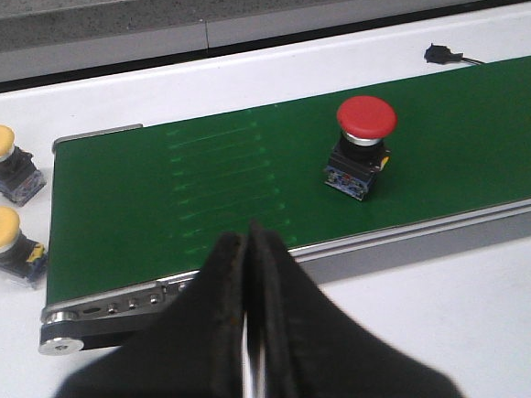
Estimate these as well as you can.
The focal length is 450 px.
depth order the red button at (364, 116) vs the green conveyor belt at (145, 197) - farther:
The green conveyor belt.
the red button at (364, 116) width, estimated:
4 centimeters.
